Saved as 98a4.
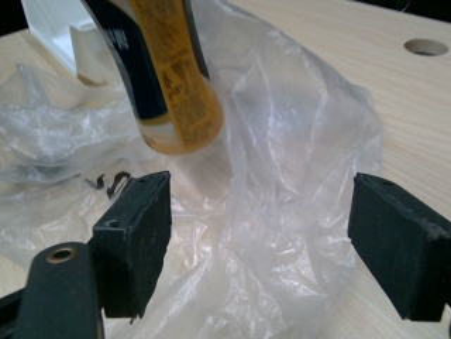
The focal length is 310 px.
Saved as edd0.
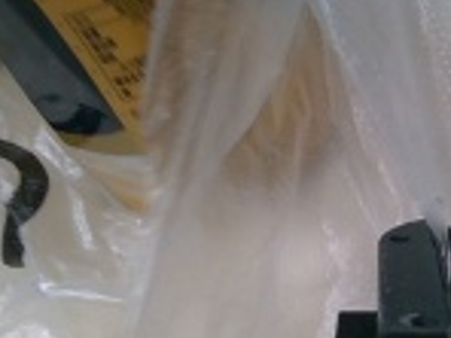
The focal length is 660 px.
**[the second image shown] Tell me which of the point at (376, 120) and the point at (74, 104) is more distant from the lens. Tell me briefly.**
The point at (376, 120) is deeper.

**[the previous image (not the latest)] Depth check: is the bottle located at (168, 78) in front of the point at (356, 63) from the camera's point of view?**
yep

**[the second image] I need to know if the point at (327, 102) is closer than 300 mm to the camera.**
yep

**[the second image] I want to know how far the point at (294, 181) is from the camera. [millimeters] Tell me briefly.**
About 143 mm.

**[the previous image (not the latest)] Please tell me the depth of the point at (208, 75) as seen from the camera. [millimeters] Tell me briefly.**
It's 191 mm away.

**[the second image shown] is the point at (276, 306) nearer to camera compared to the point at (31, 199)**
yep

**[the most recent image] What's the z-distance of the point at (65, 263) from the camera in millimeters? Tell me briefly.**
It's 148 mm away.

